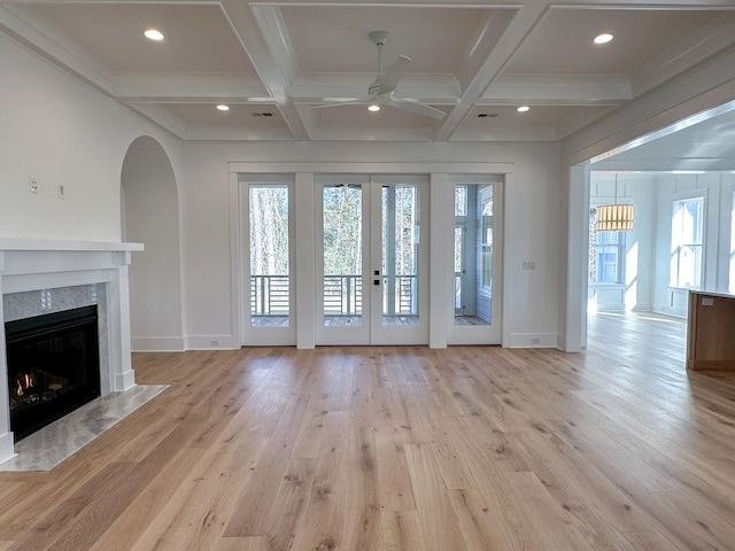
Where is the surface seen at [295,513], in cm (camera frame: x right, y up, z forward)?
(-36, -120, 206)

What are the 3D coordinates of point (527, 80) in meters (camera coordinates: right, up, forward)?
(1.56, 1.90, 3.99)

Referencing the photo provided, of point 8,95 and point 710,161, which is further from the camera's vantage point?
point 710,161

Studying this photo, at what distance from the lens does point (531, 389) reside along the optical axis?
154 inches

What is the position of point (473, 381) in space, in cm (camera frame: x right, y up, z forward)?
(108, -108, 416)

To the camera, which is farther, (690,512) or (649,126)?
(649,126)

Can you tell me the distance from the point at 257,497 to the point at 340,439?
2.60 feet

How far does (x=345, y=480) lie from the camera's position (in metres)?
2.35

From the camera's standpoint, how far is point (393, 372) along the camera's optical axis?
4488mm

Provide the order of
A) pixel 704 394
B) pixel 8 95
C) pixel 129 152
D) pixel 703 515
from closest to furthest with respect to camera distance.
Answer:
pixel 703 515, pixel 8 95, pixel 704 394, pixel 129 152

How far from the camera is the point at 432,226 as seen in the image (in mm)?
5594

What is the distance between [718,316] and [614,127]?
2395 mm

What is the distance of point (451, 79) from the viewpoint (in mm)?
3967

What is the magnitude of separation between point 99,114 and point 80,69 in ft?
1.55

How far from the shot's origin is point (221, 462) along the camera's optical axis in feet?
8.45

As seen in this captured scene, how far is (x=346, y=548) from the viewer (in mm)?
1814

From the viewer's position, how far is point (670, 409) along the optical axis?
3.40 meters

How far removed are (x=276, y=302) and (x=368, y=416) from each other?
289 cm

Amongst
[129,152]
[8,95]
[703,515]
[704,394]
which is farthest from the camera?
[129,152]

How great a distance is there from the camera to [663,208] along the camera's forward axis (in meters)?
8.78

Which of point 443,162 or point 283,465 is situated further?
point 443,162

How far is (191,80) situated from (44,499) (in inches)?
139

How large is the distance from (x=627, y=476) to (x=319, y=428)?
1989mm
